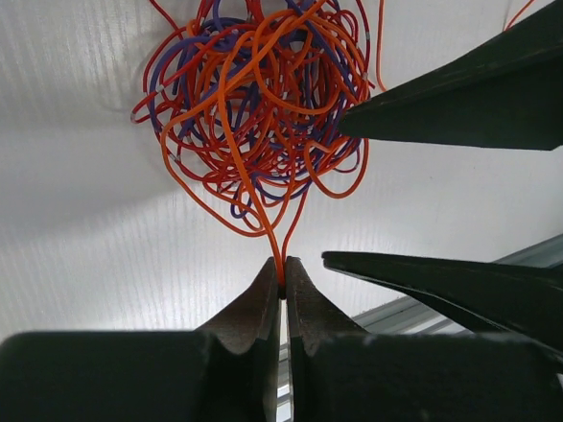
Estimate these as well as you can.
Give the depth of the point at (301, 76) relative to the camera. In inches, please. 6.6
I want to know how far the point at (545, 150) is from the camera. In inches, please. 4.4
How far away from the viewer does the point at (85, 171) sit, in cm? 15.4
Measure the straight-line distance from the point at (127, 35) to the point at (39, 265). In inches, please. 4.1
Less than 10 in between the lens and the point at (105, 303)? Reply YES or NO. YES.
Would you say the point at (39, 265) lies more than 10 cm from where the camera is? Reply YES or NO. YES.
